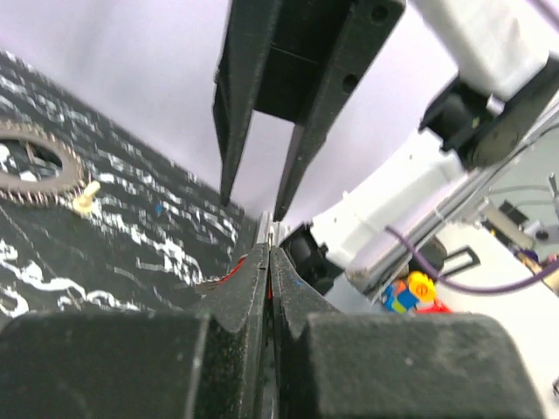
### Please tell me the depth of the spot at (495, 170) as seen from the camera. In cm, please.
Approx. 67.2 centimeters.

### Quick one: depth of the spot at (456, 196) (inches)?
Approx. 27.9 inches.

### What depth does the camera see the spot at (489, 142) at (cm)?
Approx. 37.2 centimeters.

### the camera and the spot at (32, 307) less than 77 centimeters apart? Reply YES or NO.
YES.

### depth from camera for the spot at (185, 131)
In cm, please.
Approx. 69.7 centimeters.

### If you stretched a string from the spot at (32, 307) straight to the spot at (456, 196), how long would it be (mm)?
Approx. 733 millimeters.

